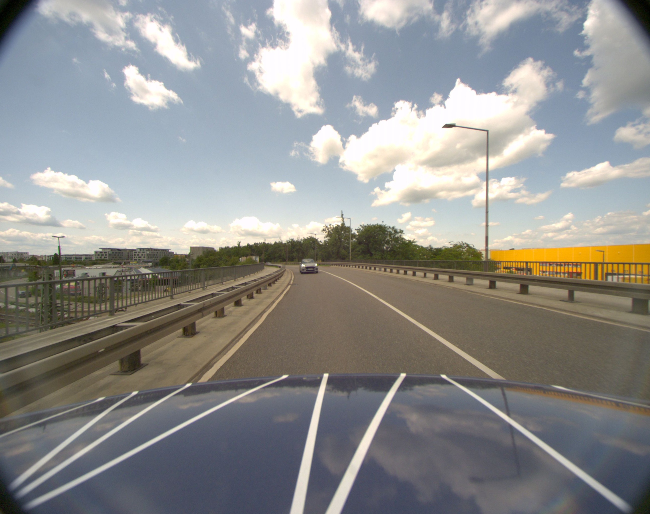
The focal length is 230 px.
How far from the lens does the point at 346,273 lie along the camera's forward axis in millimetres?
22191

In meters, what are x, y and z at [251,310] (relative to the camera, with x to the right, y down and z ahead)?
(-2.36, 1.58, 7.16)

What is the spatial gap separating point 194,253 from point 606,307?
38.6 m

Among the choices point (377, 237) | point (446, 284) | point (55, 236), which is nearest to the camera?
point (446, 284)

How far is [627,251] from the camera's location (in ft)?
236

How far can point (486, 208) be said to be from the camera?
12.9 meters

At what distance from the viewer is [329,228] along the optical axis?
173 feet

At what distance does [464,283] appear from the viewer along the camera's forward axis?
12.0 metres

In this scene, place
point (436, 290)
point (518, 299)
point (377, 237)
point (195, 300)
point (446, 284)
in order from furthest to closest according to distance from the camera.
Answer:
point (377, 237)
point (446, 284)
point (436, 290)
point (195, 300)
point (518, 299)

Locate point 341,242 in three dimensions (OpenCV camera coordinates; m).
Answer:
(3.40, -3.64, 49.37)

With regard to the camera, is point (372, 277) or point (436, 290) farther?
point (372, 277)

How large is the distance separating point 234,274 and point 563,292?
1509 cm

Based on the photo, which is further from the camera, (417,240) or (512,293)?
(417,240)

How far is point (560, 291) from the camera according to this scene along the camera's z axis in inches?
240

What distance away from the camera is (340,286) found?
1299cm

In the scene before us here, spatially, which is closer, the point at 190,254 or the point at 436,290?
the point at 436,290

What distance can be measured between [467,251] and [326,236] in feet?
99.8

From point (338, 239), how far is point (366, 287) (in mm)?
44363

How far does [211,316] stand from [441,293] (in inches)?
347

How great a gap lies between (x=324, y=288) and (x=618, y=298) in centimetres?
986

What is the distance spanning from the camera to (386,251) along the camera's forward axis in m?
41.3

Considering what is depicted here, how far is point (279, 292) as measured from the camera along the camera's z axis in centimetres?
1101

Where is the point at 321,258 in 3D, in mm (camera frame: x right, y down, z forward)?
(-1343, -449, 70504)
